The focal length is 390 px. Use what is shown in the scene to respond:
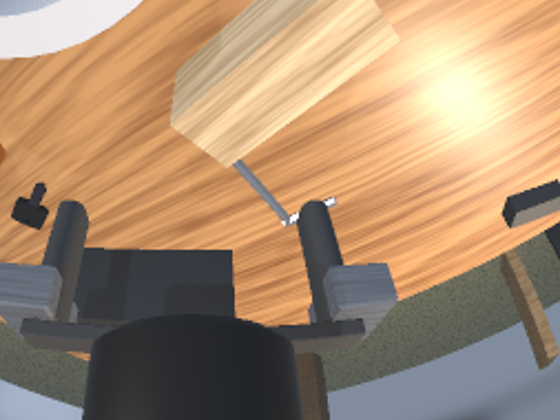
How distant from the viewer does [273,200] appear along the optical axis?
0.666ft

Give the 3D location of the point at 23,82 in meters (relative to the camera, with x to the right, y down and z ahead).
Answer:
(-0.107, -0.053, 0.131)

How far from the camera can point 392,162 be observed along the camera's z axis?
20.0cm

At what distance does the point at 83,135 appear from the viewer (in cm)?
15.8

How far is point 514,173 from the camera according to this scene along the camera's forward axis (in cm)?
22.5

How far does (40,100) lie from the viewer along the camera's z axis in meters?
0.139

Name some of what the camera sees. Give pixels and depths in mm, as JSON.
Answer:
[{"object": "block", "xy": [280, 58], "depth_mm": 107}, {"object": "hex key", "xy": [268, 197], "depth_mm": 200}]

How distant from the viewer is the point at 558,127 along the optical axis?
200 mm

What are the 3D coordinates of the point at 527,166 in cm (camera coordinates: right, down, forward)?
(16.7, -2.3, 22.3)

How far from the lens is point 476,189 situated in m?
0.230

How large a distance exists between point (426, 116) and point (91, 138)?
6.33 inches

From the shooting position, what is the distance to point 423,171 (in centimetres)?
20.9
